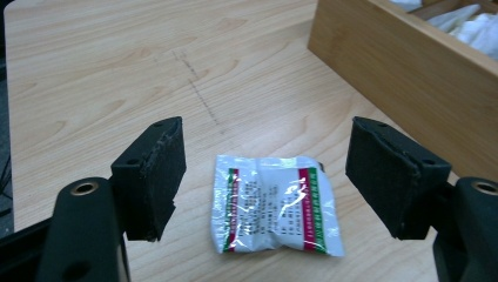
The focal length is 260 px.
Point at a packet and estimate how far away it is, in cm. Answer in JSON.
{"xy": [274, 207], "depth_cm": 16.1}
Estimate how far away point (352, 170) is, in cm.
9.2
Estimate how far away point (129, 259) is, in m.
0.154
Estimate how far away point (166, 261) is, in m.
0.154
